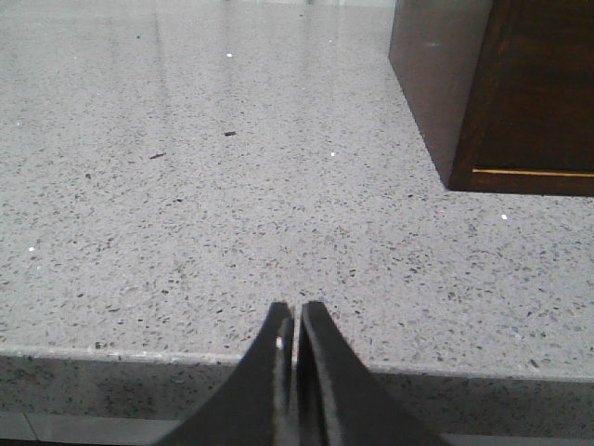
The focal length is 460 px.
the surface at (x=397, y=182) depth (from camera): 10 inches
camera proximity the surface at (x=84, y=213) vs the surface at (x=327, y=112): the surface at (x=84, y=213)
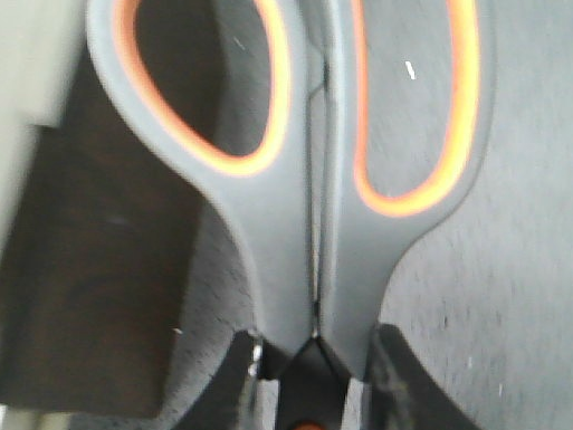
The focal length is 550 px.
the surface at (x=421, y=324) depth (from camera): 14 inches
camera proximity the surface at (x=73, y=301) vs the surface at (x=534, y=428): the surface at (x=73, y=301)
